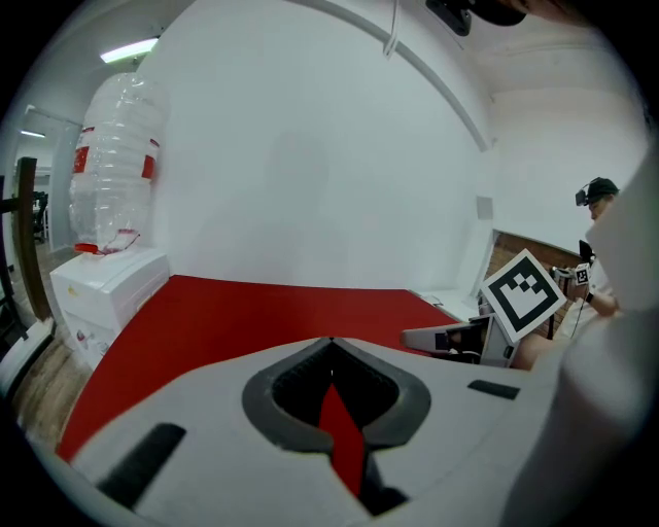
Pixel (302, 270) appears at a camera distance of 61.6 centimetres.
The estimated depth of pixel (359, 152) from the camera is 55.3 centimetres.
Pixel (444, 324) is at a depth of 58.1 centimetres.
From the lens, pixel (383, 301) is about 68.7 centimetres away.
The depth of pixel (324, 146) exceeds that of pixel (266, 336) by 16.3 centimetres.
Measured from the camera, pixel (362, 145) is 54.8 centimetres away.
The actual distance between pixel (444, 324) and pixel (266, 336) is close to 71.7 centimetres.
